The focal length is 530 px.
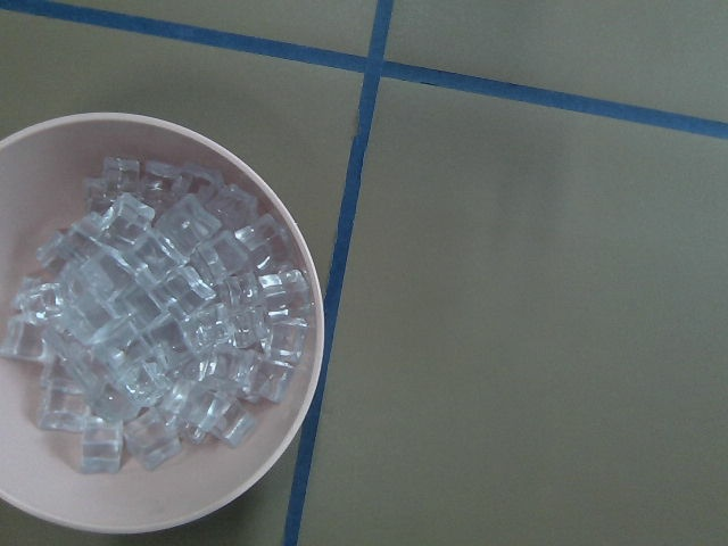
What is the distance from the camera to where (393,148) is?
0.338m

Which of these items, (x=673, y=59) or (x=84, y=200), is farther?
(x=673, y=59)

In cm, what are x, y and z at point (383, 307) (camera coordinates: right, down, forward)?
(1.2, 2.4, 34.4)

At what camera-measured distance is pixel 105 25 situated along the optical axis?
0.333 meters

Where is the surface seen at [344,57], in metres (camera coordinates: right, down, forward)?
(-0.014, -0.136, 0.334)

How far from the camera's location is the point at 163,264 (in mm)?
285

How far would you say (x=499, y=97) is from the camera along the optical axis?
1.102 feet

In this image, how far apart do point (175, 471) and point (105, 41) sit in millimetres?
268

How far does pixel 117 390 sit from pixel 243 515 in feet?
0.416

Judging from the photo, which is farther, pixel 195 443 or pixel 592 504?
pixel 592 504

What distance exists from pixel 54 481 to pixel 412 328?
219 mm

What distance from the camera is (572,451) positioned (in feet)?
1.148

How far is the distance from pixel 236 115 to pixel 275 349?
154mm

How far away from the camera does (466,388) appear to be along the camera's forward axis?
0.347 metres

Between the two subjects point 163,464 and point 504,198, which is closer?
point 163,464

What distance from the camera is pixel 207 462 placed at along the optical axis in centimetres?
29.2

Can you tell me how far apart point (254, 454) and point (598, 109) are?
0.964ft

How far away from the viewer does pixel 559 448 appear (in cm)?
35.0

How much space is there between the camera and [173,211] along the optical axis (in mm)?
282

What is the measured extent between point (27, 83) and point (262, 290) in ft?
0.692

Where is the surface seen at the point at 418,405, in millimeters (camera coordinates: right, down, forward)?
(35, 89, 348)
